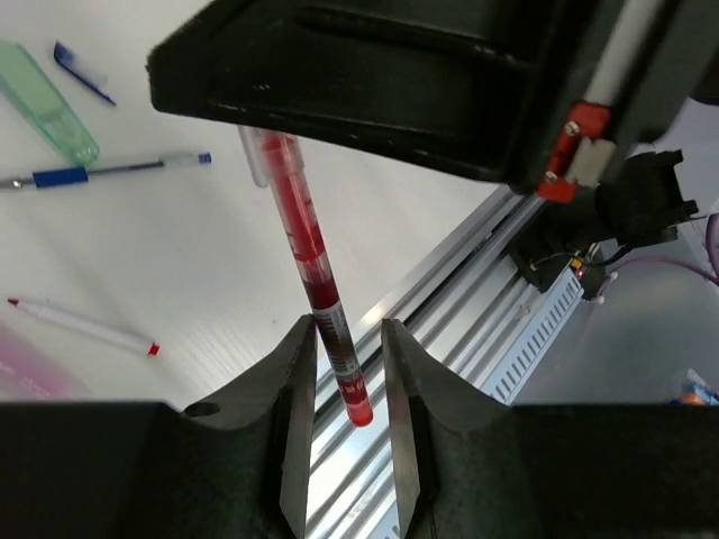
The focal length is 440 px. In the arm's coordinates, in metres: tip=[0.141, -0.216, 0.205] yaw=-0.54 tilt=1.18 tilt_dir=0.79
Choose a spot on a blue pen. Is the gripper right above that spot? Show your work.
Blue pen: pixel (75, 174)
Spot straight below the gripper: (224, 357)
Gap right in the picture: about -0.108 m
Gap up in the picture: about 0.112 m
Picture right, in the arm's axes = (cos(yaw), sin(yaw)) = (cos(-0.54), sin(-0.54)) = (0.858, -0.514)
Picture up, in the arm's axes = (-sin(yaw), cos(yaw)) = (0.514, 0.858)
Move = gap right * picture right + gap up * picture up = -0.108 * (0.858, -0.514) + 0.112 * (0.514, 0.858) = (-0.035, 0.152) m
New position = tip + move = (0.141, -0.216) + (-0.035, 0.152) = (0.106, -0.064) m
Distance to move = sqrt((-0.035)^2 + 0.152^2) = 0.156 m
Lined up (within 0.02 m)? 0.156 >= 0.02, so no
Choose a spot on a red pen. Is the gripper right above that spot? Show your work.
Red pen: pixel (273, 152)
Spot straight below the gripper: (224, 357)
Gap right in the picture: about -0.042 m (measured parallel to the ground, though from here the point appears right of the landing spot)
Gap up in the picture: about 0.040 m
Picture right, in the arm's axes = (cos(yaw), sin(yaw)) = (cos(-0.54), sin(-0.54)) = (0.858, -0.514)
Picture up, in the arm's axes = (-sin(yaw), cos(yaw)) = (0.514, 0.858)
Move = gap right * picture right + gap up * picture up = -0.042 * (0.858, -0.514) + 0.040 * (0.514, 0.858) = (-0.015, 0.056) m
New position = tip + move = (0.141, -0.216) + (-0.015, 0.056) = (0.126, -0.160) m
Distance to move = sqrt((-0.015)^2 + 0.056^2) = 0.058 m
Lined up (within 0.02 m)? 0.058 >= 0.02, so no
